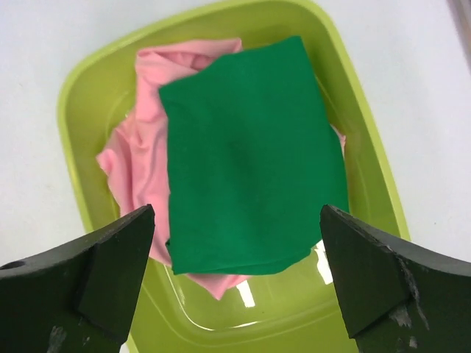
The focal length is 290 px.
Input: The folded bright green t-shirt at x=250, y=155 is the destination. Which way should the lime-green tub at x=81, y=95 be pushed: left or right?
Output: right
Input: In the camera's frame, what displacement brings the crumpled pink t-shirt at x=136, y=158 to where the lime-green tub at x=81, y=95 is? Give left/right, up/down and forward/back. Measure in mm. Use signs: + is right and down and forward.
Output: [-45, -59, -28]
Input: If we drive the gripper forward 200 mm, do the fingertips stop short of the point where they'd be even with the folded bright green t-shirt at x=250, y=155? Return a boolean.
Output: false
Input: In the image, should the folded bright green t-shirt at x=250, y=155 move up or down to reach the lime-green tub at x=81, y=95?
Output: up
